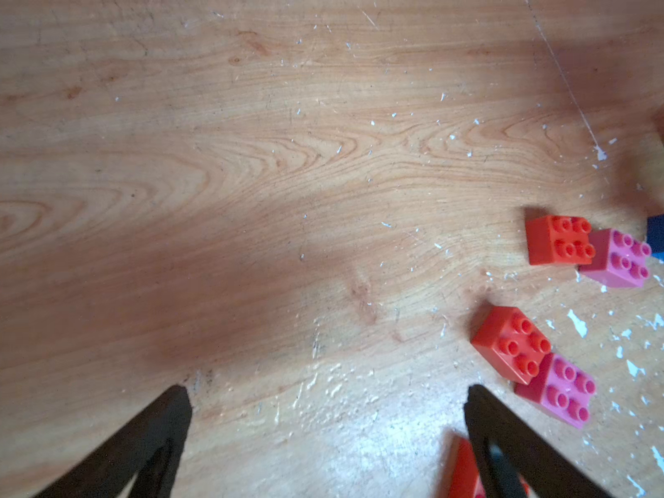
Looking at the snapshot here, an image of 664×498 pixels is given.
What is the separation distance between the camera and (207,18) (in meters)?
0.184

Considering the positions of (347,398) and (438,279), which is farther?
(438,279)

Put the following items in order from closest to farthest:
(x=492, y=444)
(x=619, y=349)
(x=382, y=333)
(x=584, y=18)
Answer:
(x=492, y=444) < (x=382, y=333) < (x=619, y=349) < (x=584, y=18)

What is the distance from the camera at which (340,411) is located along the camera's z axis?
0.538ft

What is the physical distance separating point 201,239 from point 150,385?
0.077 m

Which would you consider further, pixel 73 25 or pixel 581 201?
pixel 581 201

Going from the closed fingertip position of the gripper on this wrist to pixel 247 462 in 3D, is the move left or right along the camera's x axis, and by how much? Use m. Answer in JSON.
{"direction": "left", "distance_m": 0.043}

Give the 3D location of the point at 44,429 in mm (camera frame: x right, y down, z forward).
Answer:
(-139, 82, 133)

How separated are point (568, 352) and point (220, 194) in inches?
10.22

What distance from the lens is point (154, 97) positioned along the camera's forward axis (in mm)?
168

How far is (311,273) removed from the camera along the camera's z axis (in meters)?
0.173

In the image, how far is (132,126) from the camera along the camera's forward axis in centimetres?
16.3

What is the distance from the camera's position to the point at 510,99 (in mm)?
230

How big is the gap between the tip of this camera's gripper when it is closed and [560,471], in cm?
6.2

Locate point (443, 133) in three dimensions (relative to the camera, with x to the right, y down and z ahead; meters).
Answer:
(0.083, -0.081, 0.210)

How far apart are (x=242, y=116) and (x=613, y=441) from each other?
0.327 m

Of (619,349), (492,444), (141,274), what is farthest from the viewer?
(619,349)

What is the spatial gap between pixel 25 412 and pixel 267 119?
0.634 ft

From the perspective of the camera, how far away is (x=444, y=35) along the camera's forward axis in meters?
0.226

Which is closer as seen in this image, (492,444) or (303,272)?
(492,444)

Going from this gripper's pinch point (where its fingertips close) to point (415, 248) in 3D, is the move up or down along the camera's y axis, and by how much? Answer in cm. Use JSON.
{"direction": "up", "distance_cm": 4.8}

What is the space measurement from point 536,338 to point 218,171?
21.8 centimetres

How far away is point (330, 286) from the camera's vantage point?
0.174 metres

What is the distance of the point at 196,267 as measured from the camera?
159 millimetres

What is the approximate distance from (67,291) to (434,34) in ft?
0.983

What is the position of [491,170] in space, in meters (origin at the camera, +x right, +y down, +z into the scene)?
(0.121, -0.056, 0.214)

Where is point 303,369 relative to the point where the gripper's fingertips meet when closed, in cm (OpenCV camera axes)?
(-1.4, 1.7, 6.7)
